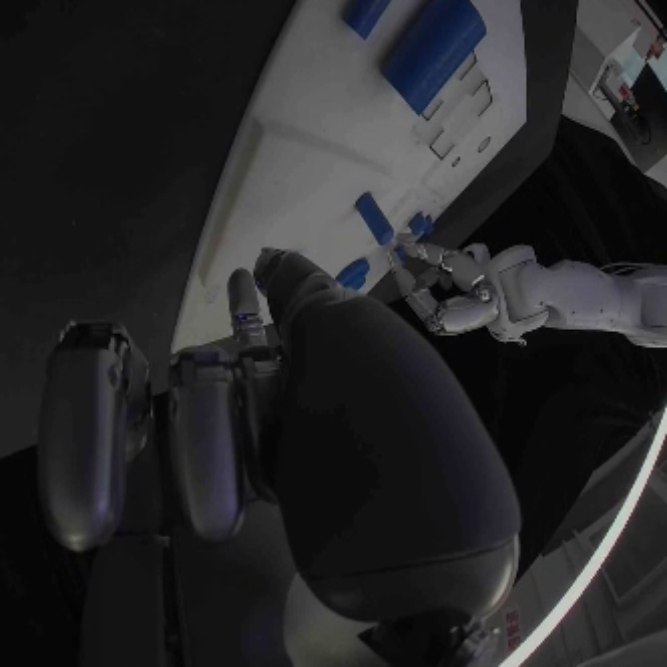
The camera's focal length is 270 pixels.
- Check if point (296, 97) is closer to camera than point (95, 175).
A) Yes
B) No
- B) No
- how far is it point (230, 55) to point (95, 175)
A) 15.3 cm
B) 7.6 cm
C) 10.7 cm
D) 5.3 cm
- B) 7.6 cm
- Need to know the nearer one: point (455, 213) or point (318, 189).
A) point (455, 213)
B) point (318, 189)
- B) point (318, 189)
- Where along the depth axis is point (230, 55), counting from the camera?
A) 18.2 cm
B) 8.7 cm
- B) 8.7 cm
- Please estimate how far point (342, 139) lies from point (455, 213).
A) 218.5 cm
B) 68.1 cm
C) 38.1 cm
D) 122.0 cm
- C) 38.1 cm
